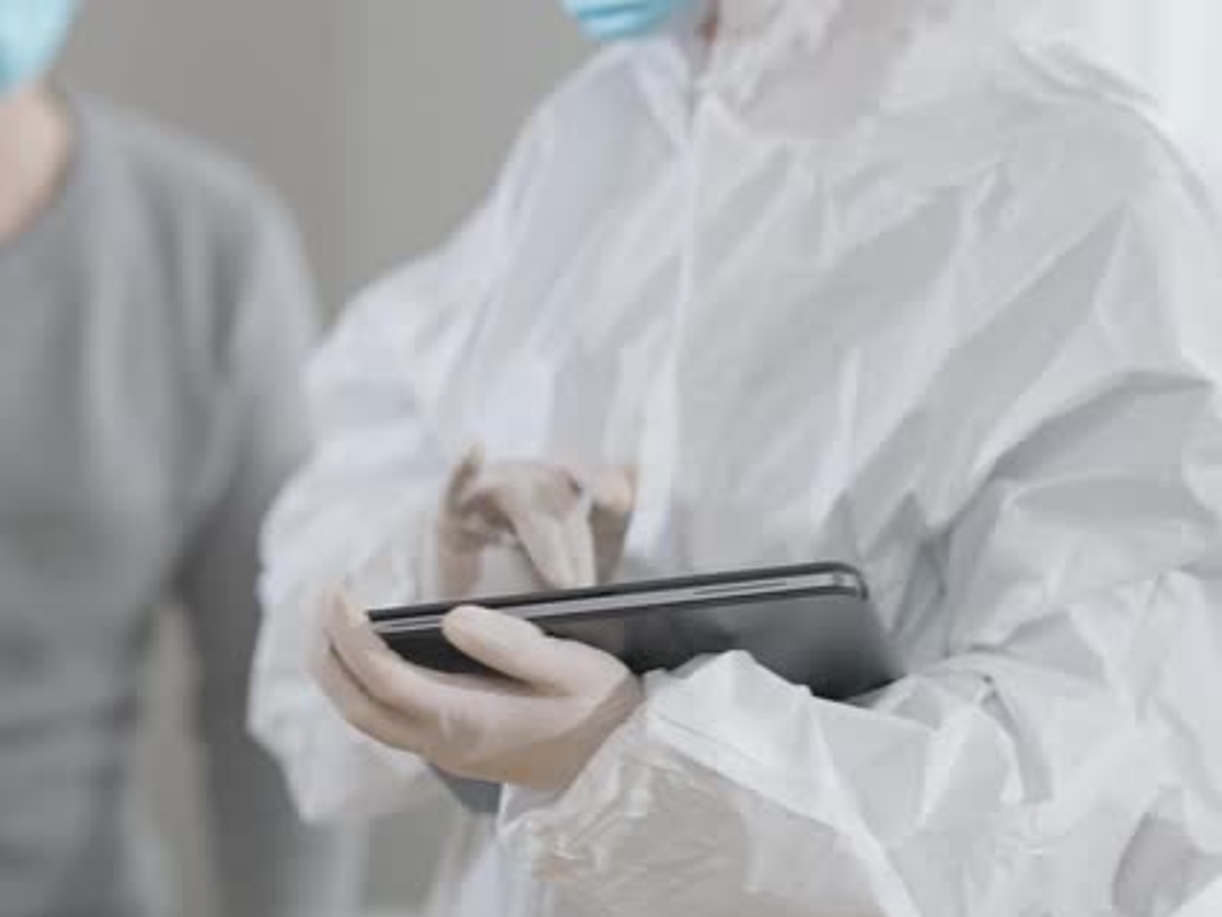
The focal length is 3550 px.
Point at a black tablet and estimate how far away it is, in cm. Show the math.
Pixel: (695, 622)
Edge pixels: (370, 616), (880, 628)
Apparent size = √((880 - 370)² + (628 - 616)²) = 510 px
Actual size ≈ 23.0 cm
Depth = focal length · actual size / apparent size = 3550 · 23.0 / 510 = 160.1 cm
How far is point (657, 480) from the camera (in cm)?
174.0
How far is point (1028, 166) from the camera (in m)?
1.67
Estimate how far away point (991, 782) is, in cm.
157.3
